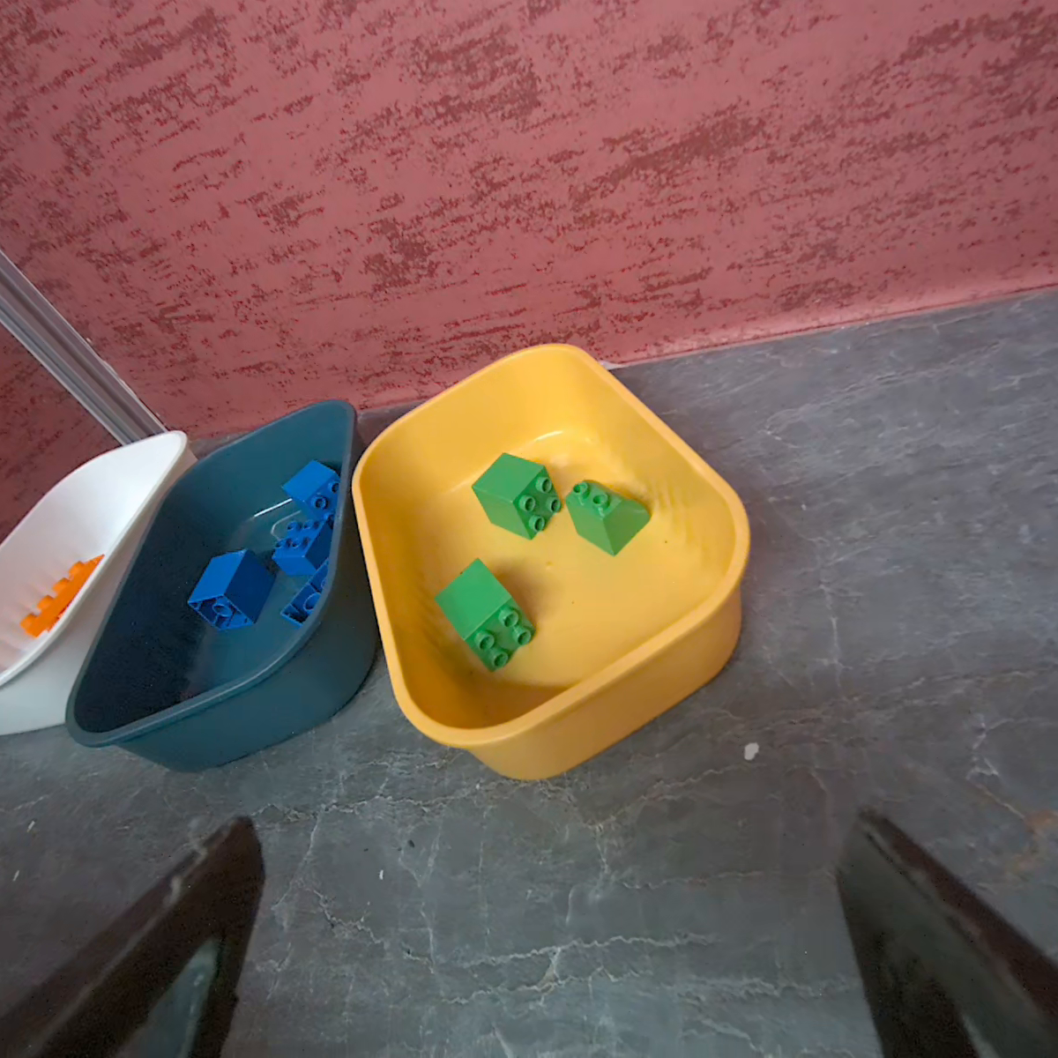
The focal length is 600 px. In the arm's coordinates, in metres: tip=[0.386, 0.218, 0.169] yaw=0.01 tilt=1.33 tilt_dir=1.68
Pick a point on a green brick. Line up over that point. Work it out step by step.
Green brick: at (480, 607)
Going straight down, the gripper lands at: (724, 1039)
Error right in the picture ≈ -0.078 m
Error up in the picture ≈ 0.160 m
Picture right, in the arm's axes = (cos(yaw), sin(yaw)) = (cos(0.01), sin(0.01)) = (1.000, 0.010)
Picture up, in the arm's axes = (-sin(yaw), cos(yaw)) = (-0.010, 1.000)
Move = error right · picture right + error up · picture up = -0.078 · (1.000, 0.010) + 0.160 · (-0.010, 1.000) = (-0.080, 0.159) m
Goal = tip + move = (0.386, 0.218) + (-0.080, 0.159) = (0.306, 0.377) m
Distance to move = √((-0.080)² + 0.159²) = 0.178 m
Already lined up (within 0.02 m)? 0.178 ≥ 0.02, so no
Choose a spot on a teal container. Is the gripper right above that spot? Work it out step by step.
Teal container: at (151, 666)
Going straight down, the gripper lands at: (724, 1039)
Error right in the picture ≈ -0.307 m
Error up in the picture ≈ 0.184 m
Picture right, in the arm's axes = (cos(yaw), sin(yaw)) = (cos(0.01), sin(0.01)) = (1.000, 0.010)
Picture up, in the arm's axes = (-sin(yaw), cos(yaw)) = (-0.010, 1.000)
Move = error right · picture right + error up · picture up = -0.307 · (1.000, 0.010) + 0.184 · (-0.010, 1.000) = (-0.309, 0.181) m
Goal = tip + move = (0.386, 0.218) + (-0.309, 0.181) = (0.077, 0.399) m
Distance to move = √((-0.309)² + 0.181²) = 0.358 m
Lined up (within 0.02 m)? 0.358 ≥ 0.02, so no
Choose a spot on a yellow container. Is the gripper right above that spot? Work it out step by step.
Yellow container: at (638, 619)
Going straight down, the gripper lands at: (724, 1039)
Error right in the picture ≈ -0.005 m
Error up in the picture ≈ 0.155 m
Picture right, in the arm's axes = (cos(yaw), sin(yaw)) = (cos(0.01), sin(0.01)) = (1.000, 0.010)
Picture up, in the arm's axes = (-sin(yaw), cos(yaw)) = (-0.010, 1.000)
Move = error right · picture right + error up · picture up = -0.005 · (1.000, 0.010) + 0.155 · (-0.010, 1.000) = (-0.007, 0.155) m
Goal = tip + move = (0.386, 0.218) + (-0.007, 0.155) = (0.379, 0.373) m
Distance to move = √((-0.007)² + 0.155²) = 0.155 m
Lined up (within 0.02 m)? 0.155 ≥ 0.02, so no
